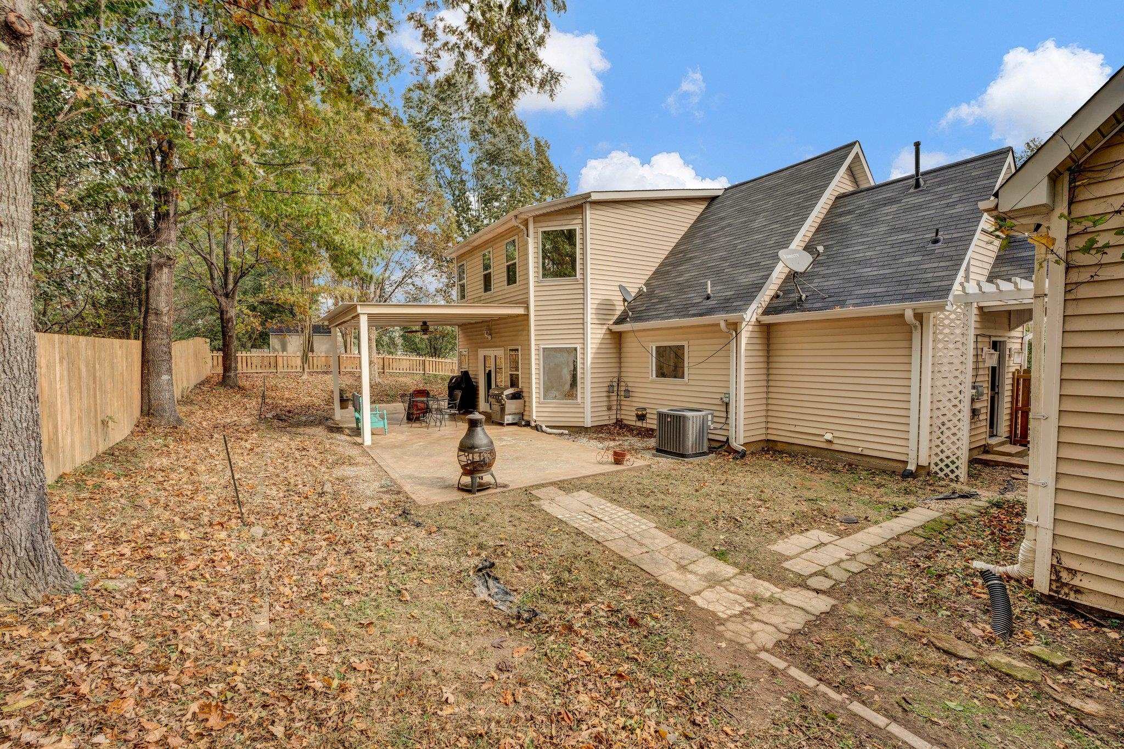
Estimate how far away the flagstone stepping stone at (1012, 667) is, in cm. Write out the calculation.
Endpoints: (983, 656), (1041, 680)
Real size ≈ 42.9 cm
Size in the image = sqrt((1041 - 983)^2 + (680 - 656)^2) = 63 px
Focal length ≈ 460 px
Depth = focal length * real size / size in the image = 460 * 42.9 / 63 = 313.2 cm
